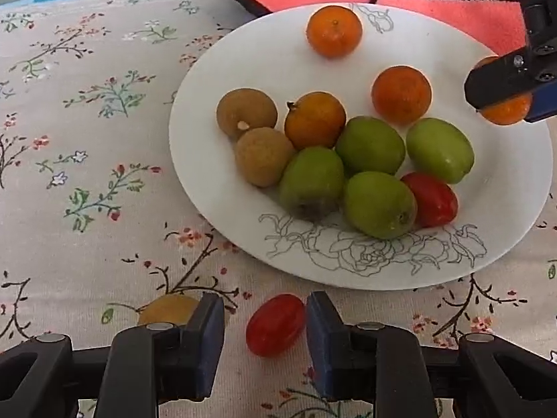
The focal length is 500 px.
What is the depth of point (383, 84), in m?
0.252
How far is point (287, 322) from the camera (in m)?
0.183
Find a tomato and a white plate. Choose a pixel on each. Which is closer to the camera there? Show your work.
Tomato: at (276, 325), depth ≈ 18.2 cm
White plate: at (269, 55), depth ≈ 29.5 cm
Compare the depths: 18.2 < 29.5
Closer: tomato
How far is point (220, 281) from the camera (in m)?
0.209
